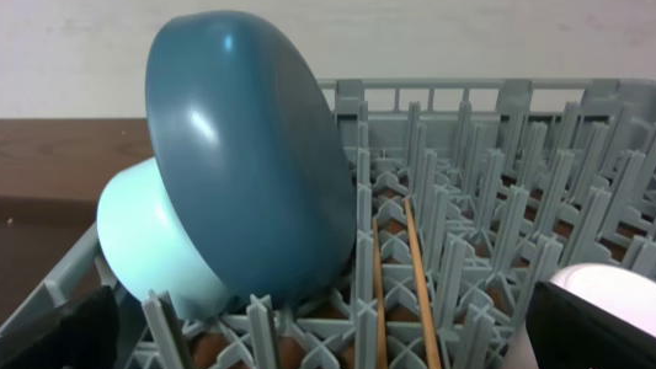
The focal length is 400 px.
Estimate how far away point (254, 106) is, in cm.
19.0
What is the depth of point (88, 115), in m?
0.649
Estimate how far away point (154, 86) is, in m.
0.186
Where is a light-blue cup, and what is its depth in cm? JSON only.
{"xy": [154, 260], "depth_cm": 22.4}
